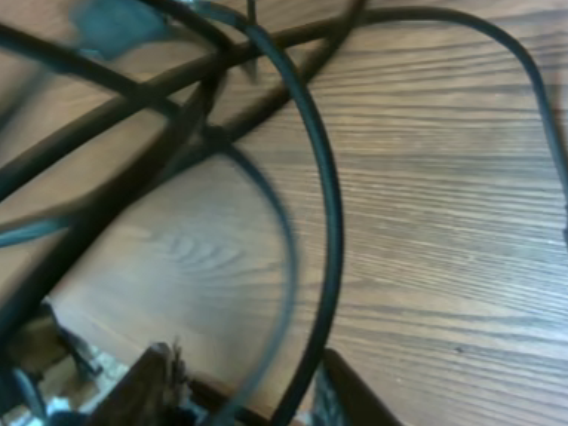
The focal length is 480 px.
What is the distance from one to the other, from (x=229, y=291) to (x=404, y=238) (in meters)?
0.208

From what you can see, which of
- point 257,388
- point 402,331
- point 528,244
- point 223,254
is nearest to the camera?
point 528,244

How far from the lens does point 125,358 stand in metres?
0.725

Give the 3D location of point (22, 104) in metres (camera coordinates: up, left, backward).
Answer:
(0.140, 0.339, -0.597)

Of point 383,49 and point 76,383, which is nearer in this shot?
point 383,49

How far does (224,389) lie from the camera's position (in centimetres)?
54.8

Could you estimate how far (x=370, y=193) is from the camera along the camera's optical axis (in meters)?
0.303

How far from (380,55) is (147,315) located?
0.463 meters

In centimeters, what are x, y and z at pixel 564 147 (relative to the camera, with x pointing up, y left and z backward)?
(3.0, -12.6, -22.3)

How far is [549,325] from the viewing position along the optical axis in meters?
0.265

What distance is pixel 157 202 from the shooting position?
474mm

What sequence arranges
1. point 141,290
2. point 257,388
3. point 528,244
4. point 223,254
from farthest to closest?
point 141,290, point 257,388, point 223,254, point 528,244

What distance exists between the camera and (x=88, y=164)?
54.3 cm

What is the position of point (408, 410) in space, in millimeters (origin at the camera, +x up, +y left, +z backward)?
(-144, -91, -363)

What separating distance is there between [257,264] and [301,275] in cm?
4.9

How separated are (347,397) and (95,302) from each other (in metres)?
0.717

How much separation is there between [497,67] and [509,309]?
5.23 inches

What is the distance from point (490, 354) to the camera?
0.297 meters

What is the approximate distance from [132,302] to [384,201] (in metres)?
0.432

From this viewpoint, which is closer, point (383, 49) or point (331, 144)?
point (383, 49)

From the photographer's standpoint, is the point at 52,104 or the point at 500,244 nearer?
the point at 500,244

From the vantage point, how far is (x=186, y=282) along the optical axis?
19.83 inches

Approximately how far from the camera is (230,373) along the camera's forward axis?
521mm
